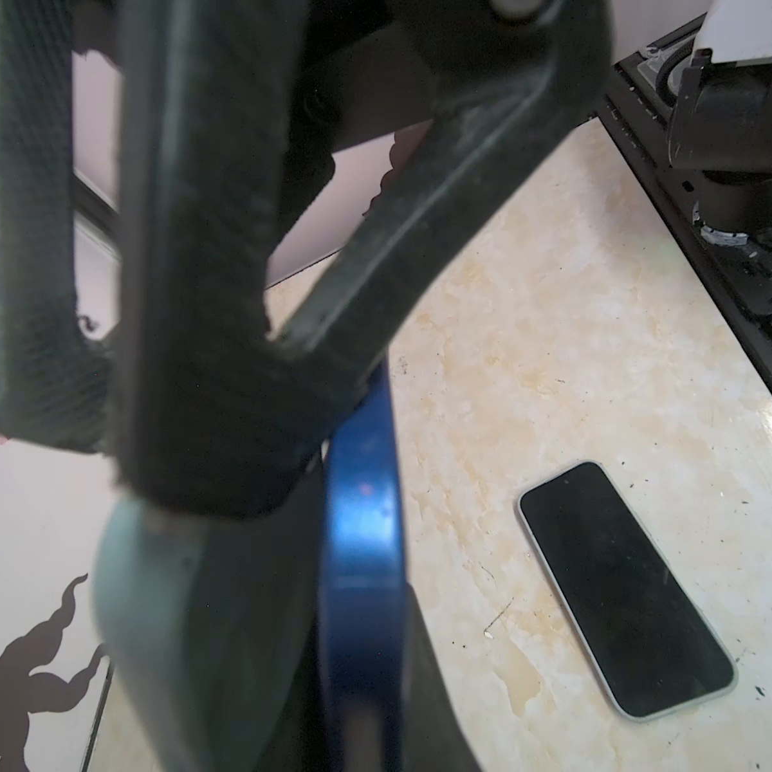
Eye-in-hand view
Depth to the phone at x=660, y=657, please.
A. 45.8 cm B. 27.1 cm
B

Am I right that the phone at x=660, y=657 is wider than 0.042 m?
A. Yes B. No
A

